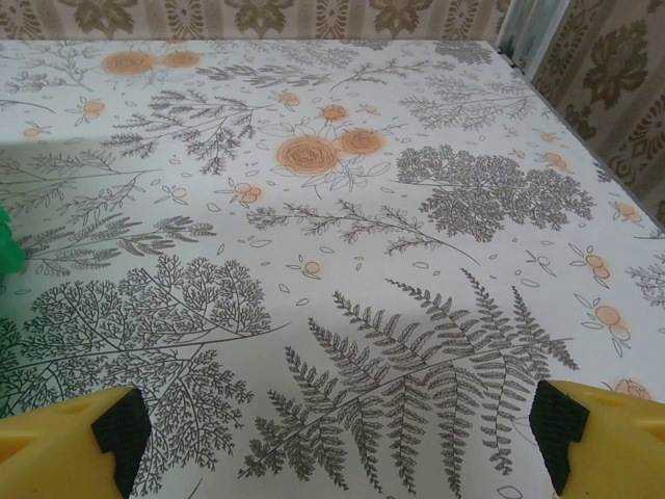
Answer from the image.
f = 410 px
1. Compare the depth of pixel (165, 193) and pixel (130, 285). Which is farther?
Pixel (165, 193)
2. Is it pixel (453, 403) or pixel (243, 243) that's farther from the camera?
Pixel (243, 243)
3. how far away is pixel (243, 243) from pixel (130, 285)
Report lengths in meters.
0.059 meters
4. depth from camera for pixel (275, 460)
Report lengths in meters.
0.154 meters
